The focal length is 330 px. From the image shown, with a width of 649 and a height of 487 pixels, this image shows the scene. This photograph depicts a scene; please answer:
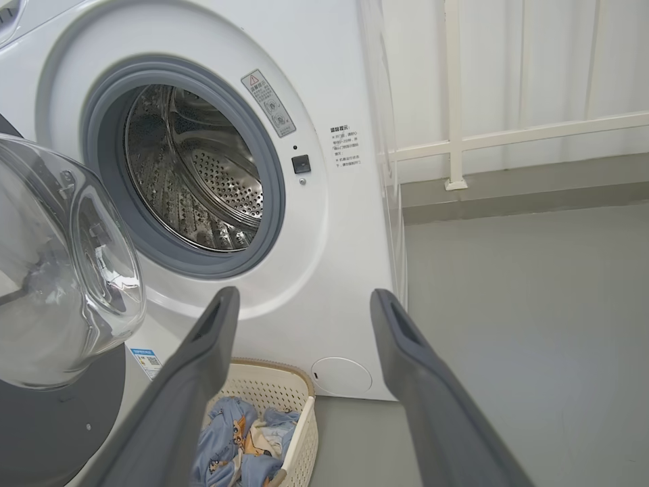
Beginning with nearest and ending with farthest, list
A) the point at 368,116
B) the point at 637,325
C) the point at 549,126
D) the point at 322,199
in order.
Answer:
the point at 368,116, the point at 322,199, the point at 637,325, the point at 549,126

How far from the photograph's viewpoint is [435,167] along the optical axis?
3.920 ft

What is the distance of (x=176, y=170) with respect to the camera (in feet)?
2.569

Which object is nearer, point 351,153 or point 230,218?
point 351,153

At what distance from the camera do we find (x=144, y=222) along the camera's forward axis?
55.1 centimetres

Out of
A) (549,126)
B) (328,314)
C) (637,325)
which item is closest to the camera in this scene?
(328,314)

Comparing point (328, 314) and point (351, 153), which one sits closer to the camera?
point (351, 153)

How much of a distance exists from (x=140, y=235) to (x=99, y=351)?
0.283 metres

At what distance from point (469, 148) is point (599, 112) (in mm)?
361

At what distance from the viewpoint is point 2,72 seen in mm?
405

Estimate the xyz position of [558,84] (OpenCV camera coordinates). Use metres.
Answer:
(0.672, -0.458, 0.987)

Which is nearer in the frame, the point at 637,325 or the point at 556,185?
the point at 637,325

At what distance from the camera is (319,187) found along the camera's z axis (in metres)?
0.422

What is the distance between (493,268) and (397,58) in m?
0.675

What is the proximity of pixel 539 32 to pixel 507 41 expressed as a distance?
0.081 meters

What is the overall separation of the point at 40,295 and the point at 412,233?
103.2 cm

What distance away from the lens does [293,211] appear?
1.476 feet

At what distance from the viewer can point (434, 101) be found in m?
1.062

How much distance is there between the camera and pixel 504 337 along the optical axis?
0.692 meters

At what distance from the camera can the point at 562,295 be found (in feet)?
2.510

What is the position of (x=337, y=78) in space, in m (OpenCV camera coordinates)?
(0.013, -0.169, 0.340)

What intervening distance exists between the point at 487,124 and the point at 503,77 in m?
0.138

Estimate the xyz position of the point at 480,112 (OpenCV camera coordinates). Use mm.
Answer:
(483, -407, 1068)
